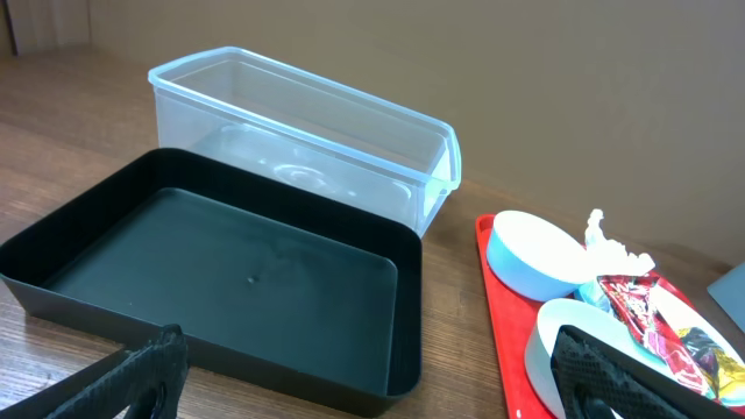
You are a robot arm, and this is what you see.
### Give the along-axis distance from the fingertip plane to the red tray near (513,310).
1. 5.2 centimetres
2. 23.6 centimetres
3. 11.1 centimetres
2

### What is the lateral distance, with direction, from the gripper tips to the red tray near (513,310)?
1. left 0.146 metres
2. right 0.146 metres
2

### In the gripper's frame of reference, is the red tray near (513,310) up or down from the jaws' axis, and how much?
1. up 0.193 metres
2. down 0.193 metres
2

